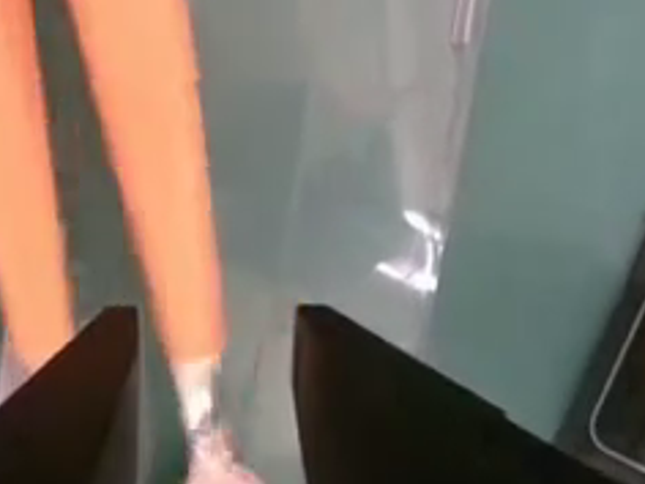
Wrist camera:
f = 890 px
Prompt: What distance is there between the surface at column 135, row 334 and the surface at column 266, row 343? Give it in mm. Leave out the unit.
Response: 92

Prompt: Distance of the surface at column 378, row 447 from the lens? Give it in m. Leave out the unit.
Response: 0.081

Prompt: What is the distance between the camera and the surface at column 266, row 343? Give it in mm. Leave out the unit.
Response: 186

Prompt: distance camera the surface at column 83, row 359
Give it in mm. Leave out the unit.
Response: 85

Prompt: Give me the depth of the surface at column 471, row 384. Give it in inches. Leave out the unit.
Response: 8.5

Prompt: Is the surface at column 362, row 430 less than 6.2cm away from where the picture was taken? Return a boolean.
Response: false

